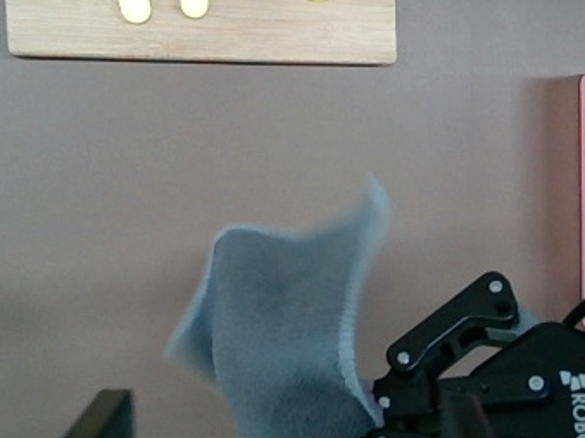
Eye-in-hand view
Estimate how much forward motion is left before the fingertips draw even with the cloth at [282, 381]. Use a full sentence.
The fingertips would draw even with the cloth at [282, 381] after a forward move of 5 centimeters.
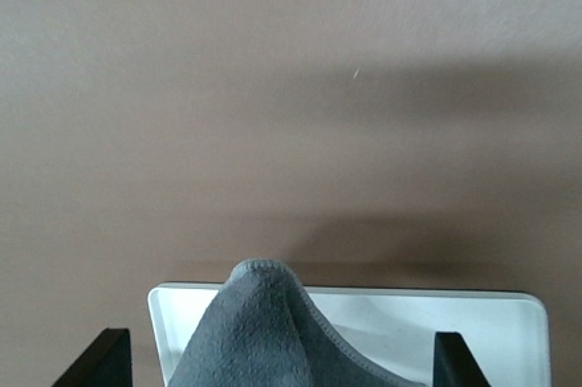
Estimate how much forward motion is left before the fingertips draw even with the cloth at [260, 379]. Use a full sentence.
The fingertips would draw even with the cloth at [260, 379] after a forward move of 3 centimeters.
